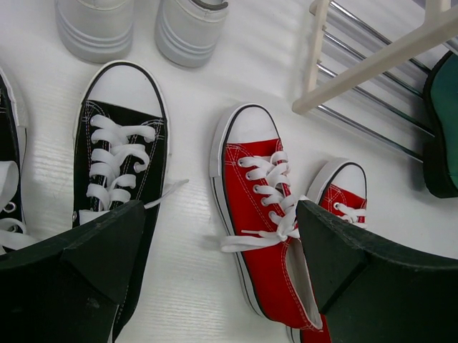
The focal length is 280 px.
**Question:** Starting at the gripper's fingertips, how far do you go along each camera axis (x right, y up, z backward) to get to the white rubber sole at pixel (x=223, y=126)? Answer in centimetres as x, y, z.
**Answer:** -0.2, 7.0, -15.8

